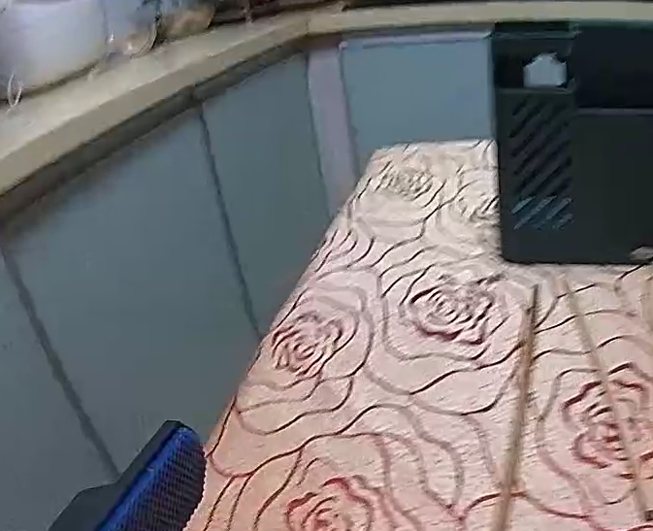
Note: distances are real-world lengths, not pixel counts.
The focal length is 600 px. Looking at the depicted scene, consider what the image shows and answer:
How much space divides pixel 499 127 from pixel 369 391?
0.610ft

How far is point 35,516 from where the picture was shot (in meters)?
0.59

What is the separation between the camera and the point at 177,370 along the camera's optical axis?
87.9 centimetres

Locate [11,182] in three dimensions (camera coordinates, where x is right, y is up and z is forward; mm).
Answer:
(-336, 84, 563)

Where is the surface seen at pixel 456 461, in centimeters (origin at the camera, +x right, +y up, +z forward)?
(5.8, -9.2, 26.4)

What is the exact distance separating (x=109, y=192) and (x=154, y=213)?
0.10 meters

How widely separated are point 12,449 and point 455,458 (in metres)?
0.52

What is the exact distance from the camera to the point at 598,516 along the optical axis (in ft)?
0.71

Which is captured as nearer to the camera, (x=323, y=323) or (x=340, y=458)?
(x=340, y=458)

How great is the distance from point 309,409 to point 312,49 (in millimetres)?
1099

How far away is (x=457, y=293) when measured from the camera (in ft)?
1.28

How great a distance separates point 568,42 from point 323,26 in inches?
39.12

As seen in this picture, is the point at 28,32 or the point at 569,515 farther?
the point at 28,32

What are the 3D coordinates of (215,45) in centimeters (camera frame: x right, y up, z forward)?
(-21.2, 39.4, 102.5)

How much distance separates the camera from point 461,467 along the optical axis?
0.26 m

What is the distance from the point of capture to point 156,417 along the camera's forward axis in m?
0.83

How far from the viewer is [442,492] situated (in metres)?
0.25

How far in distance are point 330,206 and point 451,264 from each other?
3.415 feet

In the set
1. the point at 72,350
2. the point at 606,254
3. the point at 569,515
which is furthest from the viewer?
the point at 72,350

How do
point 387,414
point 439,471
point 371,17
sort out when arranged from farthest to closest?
point 371,17 > point 387,414 > point 439,471

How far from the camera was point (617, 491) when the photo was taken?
8.83 inches

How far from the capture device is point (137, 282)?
790 millimetres

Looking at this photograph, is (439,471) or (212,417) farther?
(212,417)
